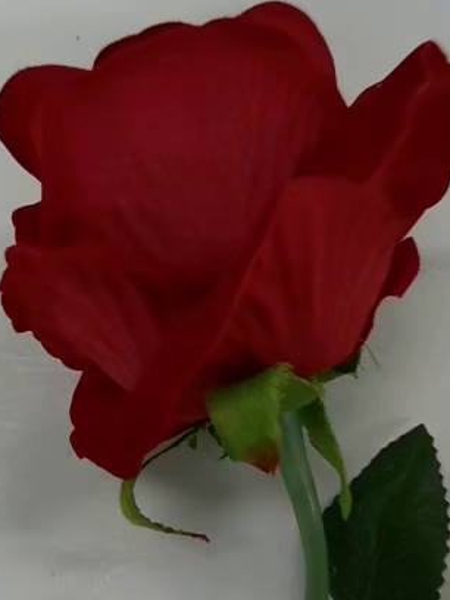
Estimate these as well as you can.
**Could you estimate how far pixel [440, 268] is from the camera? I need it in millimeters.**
148

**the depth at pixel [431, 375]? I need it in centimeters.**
14.4

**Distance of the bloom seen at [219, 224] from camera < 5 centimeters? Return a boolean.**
False

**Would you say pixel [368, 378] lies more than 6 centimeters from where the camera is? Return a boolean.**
True

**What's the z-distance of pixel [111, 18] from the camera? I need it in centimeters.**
14.8

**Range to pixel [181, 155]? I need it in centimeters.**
8.0

